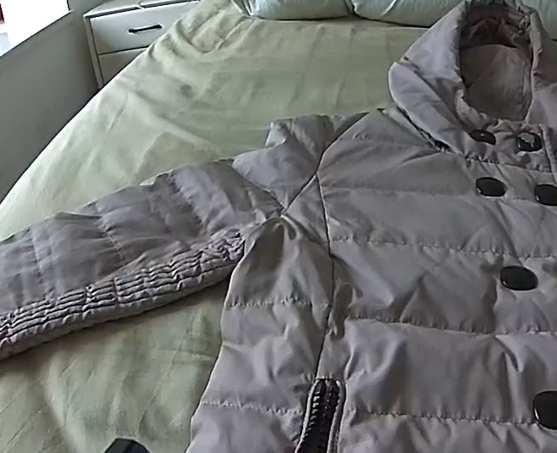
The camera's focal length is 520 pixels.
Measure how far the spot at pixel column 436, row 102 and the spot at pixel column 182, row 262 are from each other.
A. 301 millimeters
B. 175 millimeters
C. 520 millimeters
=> A.
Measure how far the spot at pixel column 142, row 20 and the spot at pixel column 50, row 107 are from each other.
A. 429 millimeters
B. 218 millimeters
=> A.
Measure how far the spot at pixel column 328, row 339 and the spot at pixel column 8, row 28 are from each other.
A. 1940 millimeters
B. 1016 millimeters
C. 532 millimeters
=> A.
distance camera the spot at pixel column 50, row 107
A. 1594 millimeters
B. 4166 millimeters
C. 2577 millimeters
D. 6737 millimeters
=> A.
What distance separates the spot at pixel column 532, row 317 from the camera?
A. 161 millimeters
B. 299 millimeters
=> B.
